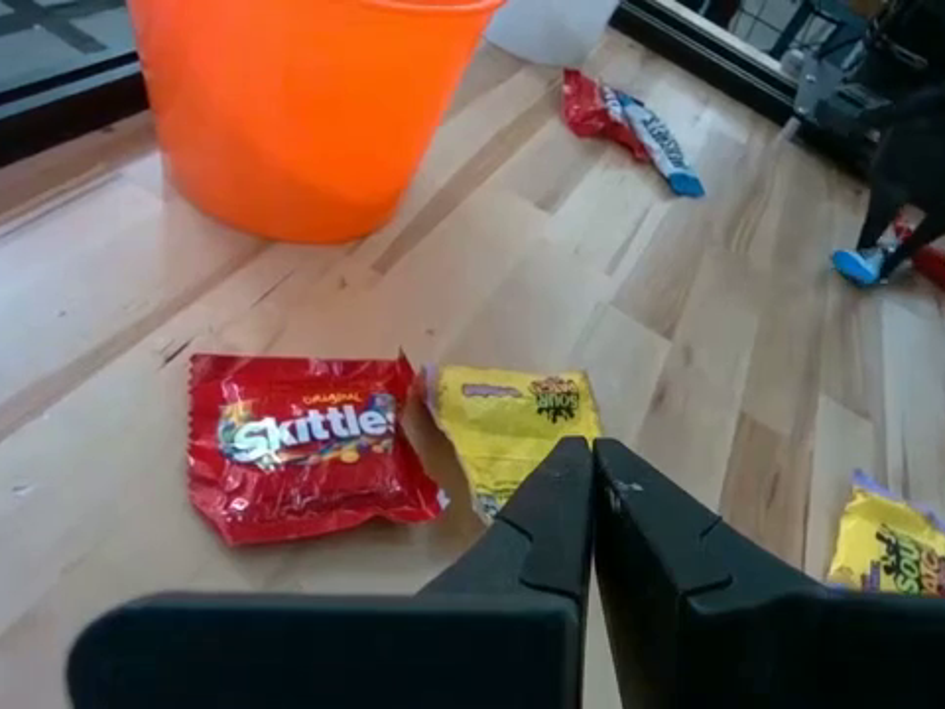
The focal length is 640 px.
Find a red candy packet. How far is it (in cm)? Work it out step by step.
Pixel: (304, 463)
Opposite edges: (188, 450), (412, 450)
Span in pixels = 412 - 188 = 224 px
Physical span: about 7.1 cm
Distance = focal length * physical span / span in pixels = 640 * 7.1 / 224 = 20.3 cm
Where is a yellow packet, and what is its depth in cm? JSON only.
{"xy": [504, 412], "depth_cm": 24.9}
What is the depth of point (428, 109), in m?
0.26
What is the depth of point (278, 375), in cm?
22.8
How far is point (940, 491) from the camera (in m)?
0.34
